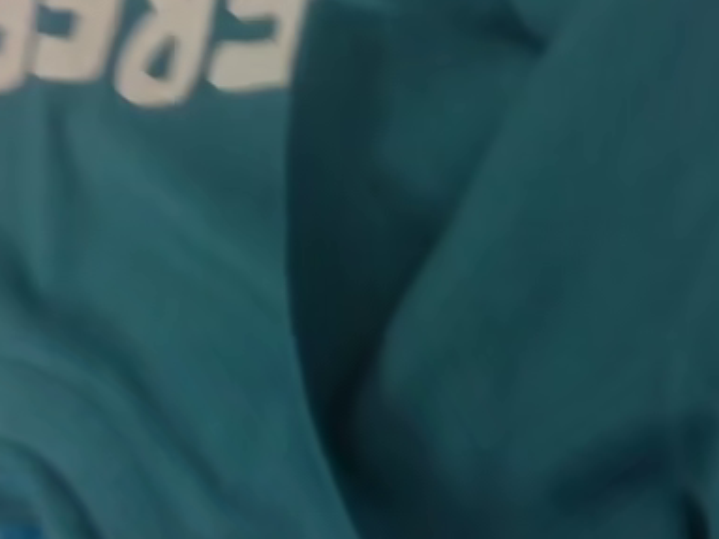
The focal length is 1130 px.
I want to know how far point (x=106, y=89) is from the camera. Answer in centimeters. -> 34.1 centimeters
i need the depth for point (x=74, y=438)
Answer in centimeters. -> 32.4 centimeters
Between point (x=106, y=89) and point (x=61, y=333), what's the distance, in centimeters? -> 7.2 centimeters
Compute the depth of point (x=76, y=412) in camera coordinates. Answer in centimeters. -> 32.5 centimeters
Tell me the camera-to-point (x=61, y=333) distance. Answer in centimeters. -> 33.6 centimeters
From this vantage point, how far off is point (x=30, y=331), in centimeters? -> 34.1 centimeters
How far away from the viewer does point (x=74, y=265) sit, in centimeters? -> 34.0 centimeters
